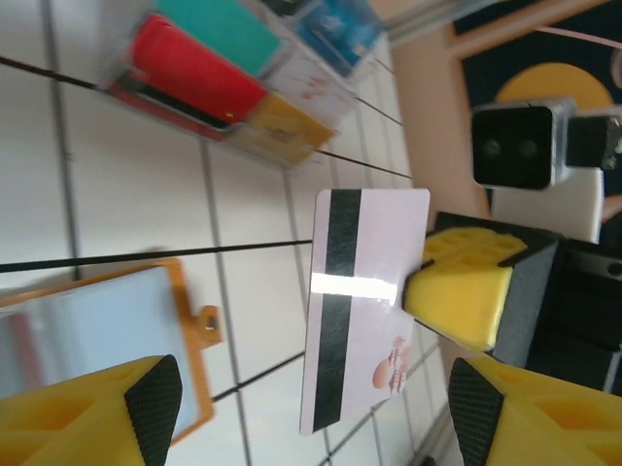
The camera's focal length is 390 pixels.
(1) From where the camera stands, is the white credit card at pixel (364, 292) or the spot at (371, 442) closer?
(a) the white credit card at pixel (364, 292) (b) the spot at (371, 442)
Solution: a
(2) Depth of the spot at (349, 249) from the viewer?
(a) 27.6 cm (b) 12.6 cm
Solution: b
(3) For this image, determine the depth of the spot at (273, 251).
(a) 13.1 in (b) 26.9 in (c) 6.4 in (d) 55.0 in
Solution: a
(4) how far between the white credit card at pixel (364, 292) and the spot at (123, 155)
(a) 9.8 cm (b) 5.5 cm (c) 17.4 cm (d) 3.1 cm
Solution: c
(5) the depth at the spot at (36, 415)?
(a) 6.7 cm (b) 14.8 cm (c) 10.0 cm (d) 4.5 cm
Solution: a
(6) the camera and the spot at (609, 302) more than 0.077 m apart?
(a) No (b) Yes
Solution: b
